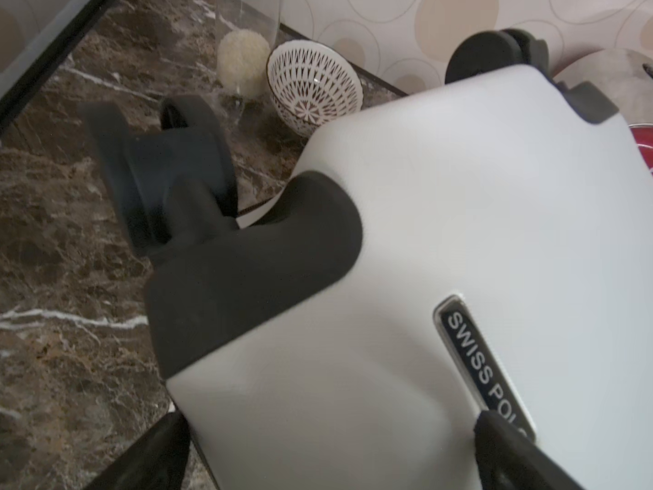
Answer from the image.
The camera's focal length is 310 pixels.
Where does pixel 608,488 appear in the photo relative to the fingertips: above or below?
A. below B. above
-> A
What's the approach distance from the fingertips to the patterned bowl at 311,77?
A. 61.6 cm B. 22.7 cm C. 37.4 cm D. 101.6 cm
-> C
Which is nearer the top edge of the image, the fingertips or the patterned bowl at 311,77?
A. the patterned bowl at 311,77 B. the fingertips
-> A
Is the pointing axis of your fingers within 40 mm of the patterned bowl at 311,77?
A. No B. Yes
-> A
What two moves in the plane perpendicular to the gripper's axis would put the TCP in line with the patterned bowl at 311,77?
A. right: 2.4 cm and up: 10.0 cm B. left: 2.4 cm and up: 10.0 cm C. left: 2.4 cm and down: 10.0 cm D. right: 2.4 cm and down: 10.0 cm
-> B
